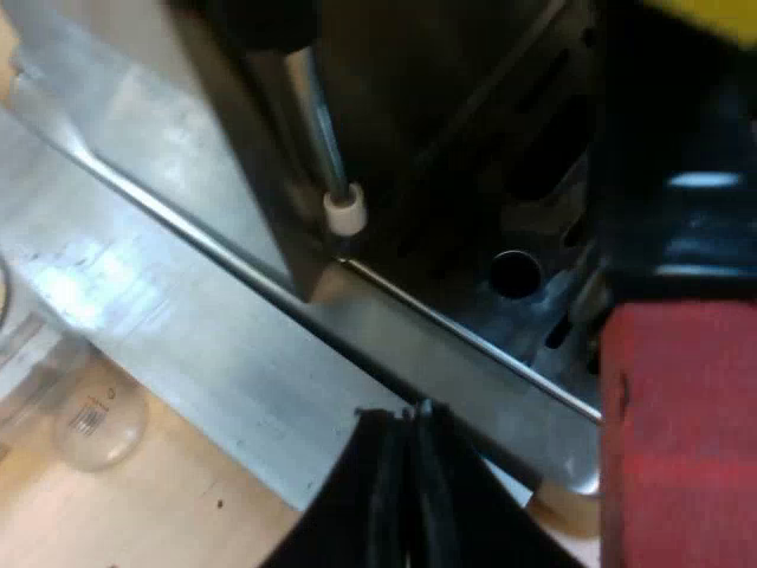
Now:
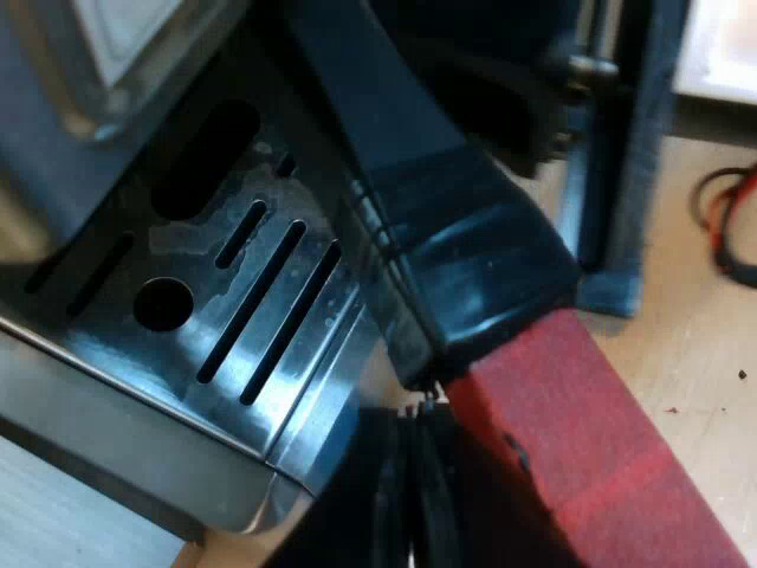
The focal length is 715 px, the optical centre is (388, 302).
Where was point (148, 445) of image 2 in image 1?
[500, 399]
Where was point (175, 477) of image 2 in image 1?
[524, 431]
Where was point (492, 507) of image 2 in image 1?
on the gripper
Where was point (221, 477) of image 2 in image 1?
[568, 437]
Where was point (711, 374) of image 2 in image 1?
out of view
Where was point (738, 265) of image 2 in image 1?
out of view
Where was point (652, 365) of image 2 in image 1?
out of view
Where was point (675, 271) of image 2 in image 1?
out of view
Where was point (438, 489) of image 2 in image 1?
on the gripper
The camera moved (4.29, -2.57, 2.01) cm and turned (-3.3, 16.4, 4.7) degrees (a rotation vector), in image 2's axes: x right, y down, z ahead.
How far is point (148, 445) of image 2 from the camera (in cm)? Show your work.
Same point in image 1: (500, 399)
Lens distortion: small
Without the rotation = (500, 399) rotated by (3.3, -16.4, -4.7) degrees = (300, 356)
Disparity in x = 300 − 148 = 152 px
Pixels from centre = 300 − 388 = -88 px
Depth = (focal length × move right − pixels from centre × move ahead) ÷ disparity = (715 × 4.29 − (-88) × 2.01) ÷ 152 = (3067.35 − (-176.88)) ÷ 152 = 3244.23 ÷ 152 = 21.3 cm
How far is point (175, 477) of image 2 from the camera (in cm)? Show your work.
Same point in image 1: (524, 431)
Lens distortion: small
Without the rotation = (524, 431) rotated by (3.3, -16.4, -4.7) degrees = (326, 384)
Disparity in x = 326 − 175 = 151 px
Pixels from centre = 326 − 388 = -62 px
Depth = (focal length × move right − pixels from centre × move ahead) ÷ disparity = (715 × 4.29 − (-62) × 2.01) ÷ 151 = (3067.35 − (-124.62)) ÷ 151 = 3191.97 ÷ 151 = 21.1 cm
